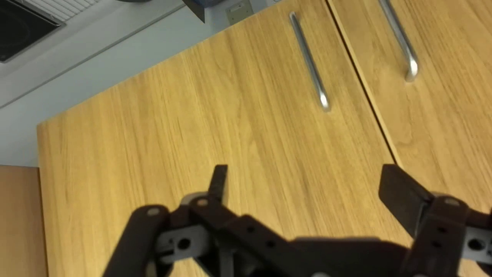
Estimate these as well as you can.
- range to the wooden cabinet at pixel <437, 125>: 10 inches.
